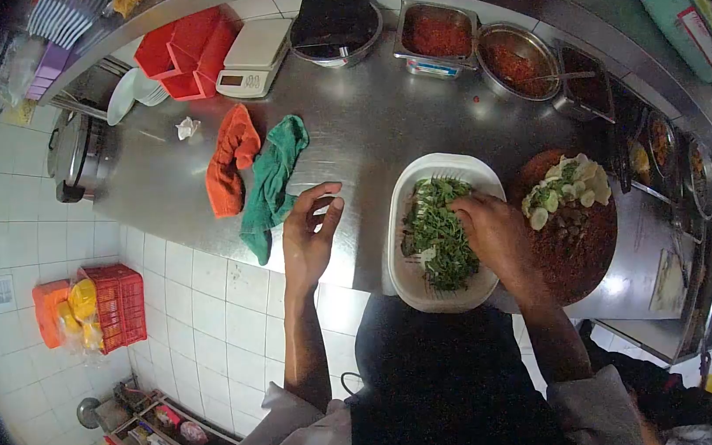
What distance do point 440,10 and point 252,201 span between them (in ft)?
1.980

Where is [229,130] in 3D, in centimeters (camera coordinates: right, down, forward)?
(-29.0, -21.1, 54.4)

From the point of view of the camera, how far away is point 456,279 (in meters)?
0.473

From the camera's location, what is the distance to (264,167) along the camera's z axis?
1.755 ft

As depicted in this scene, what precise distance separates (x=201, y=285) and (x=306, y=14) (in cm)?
163.6

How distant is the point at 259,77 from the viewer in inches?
20.85

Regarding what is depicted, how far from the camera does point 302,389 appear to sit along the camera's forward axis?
33.3 cm

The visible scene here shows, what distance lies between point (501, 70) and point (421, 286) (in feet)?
1.604

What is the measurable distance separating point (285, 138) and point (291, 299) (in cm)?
34.7

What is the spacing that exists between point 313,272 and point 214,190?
1.171 ft

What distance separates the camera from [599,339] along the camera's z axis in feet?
3.278

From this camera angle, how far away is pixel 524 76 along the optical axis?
0.446 meters

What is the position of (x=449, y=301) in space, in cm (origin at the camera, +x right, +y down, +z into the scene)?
(15.5, 13.1, 41.7)

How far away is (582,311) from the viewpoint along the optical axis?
47.0 centimetres

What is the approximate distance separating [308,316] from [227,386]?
1728 millimetres

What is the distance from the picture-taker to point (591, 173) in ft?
1.292

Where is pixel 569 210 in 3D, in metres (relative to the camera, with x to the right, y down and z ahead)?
(0.443, -0.028, 0.430)

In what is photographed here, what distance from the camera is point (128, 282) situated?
1.397m
